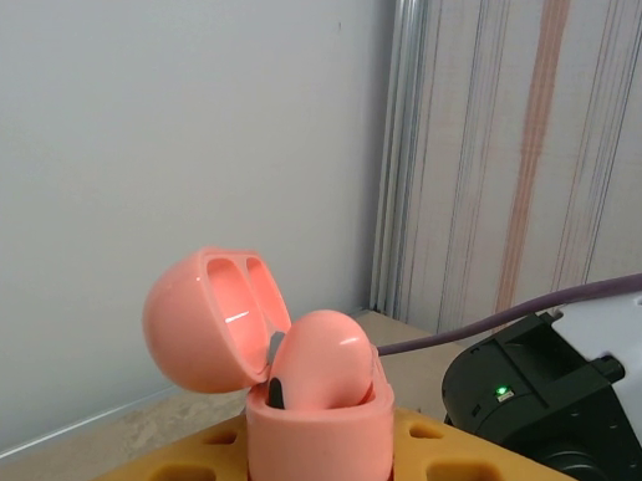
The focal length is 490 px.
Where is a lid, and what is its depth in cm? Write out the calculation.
Location: (214, 311)
Edges: (184, 260), (248, 387)
Span in pixels = √((248 - 184)² + (387 - 260)²) = 142 px
Actual span ≈ 2.0 cm
Depth = focal length × actual span / span in pixels = 490 × 2.0 / 142 = 6.9 cm
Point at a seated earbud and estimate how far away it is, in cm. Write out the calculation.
Location: (322, 369)
Edges: (274, 360), (372, 360)
Span in pixels = 372 - 274 = 98 px
Actual span ≈ 1.4 cm
Depth = focal length × actual span / span in pixels = 490 × 1.4 / 98 = 7.0 cm
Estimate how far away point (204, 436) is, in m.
0.08
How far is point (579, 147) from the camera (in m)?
0.73
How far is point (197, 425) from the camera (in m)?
0.61
